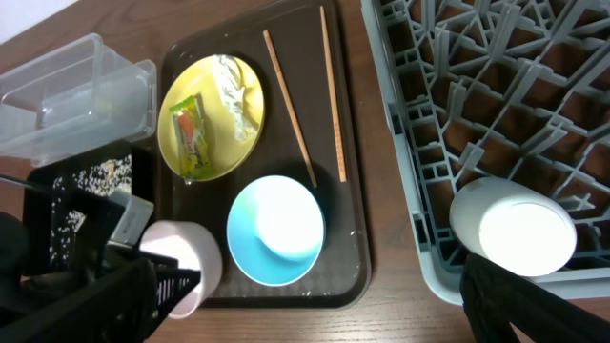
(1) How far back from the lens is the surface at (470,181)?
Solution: 30.5 cm.
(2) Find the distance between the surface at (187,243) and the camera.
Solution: 38.3 cm.
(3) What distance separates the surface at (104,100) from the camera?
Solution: 43.1 cm.
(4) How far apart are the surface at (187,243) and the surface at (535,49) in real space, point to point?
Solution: 43.3 cm.
